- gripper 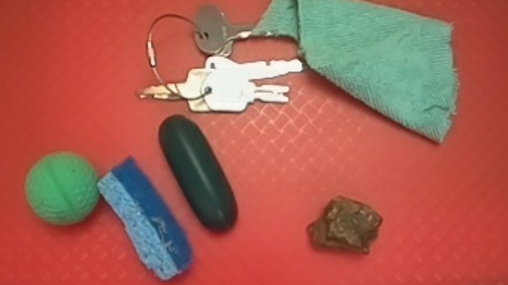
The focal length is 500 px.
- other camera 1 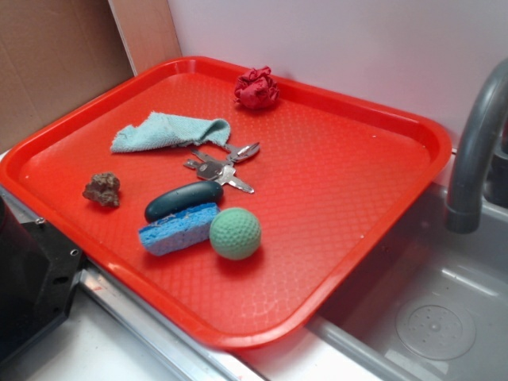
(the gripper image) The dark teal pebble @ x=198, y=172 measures 2.5 cm across.
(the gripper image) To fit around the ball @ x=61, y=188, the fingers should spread 3.6 cm.
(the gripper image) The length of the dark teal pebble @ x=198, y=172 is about 7.1 cm.
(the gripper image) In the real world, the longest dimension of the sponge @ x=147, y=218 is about 6.6 cm.
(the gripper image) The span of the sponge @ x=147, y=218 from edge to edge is 2.5 cm.
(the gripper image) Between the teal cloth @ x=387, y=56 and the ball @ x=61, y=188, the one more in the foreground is the ball.
